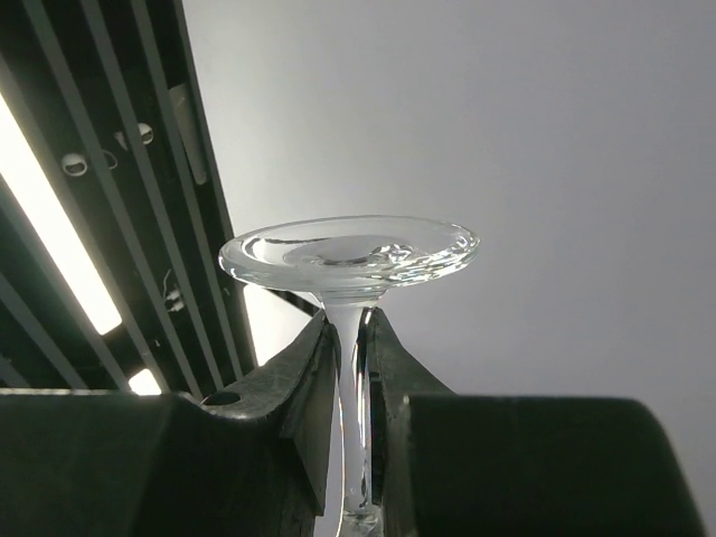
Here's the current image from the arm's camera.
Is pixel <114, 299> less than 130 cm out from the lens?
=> No
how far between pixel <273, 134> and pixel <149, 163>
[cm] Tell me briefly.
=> It's about 122.0 cm.
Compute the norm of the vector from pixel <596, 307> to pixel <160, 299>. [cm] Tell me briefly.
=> Somewhere around 202.4 cm.
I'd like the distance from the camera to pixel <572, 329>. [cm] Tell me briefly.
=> Roughly 60.4 cm.
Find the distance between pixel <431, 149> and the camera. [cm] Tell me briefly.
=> Maybe 56.9 cm.
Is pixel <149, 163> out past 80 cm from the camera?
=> Yes
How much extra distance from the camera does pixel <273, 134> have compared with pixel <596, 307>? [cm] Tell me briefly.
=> 19.1 cm, approximately.
